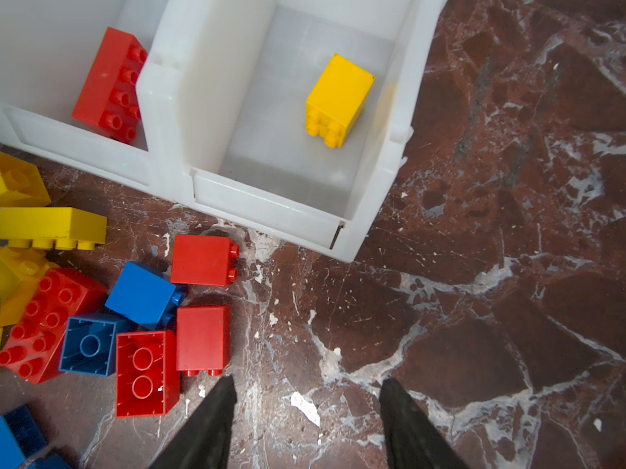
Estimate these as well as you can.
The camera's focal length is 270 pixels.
To decrease the gap between the blue lego near (89, 350) and the yellow brick near (335, 102) by moving only the blue lego near (89, 350), do I sweep it right or left in the image?
=> right
Suppose a detector swapped the horizontal pixel positions of the red lego near (67, 294) and the yellow brick near (335, 102), with x growing rightward. Would the x-value it gives the yellow brick near (335, 102) be too small or too large?
=> too small
Is the gripper's horizontal pixel coordinate smaller or larger than the red lego near (67, 294)'s, when x is measured from the right edge of the camera image?
=> smaller
Dragging the blue lego near (89, 350) to the left in the image: away from the centre or toward the centre?
=> away from the centre
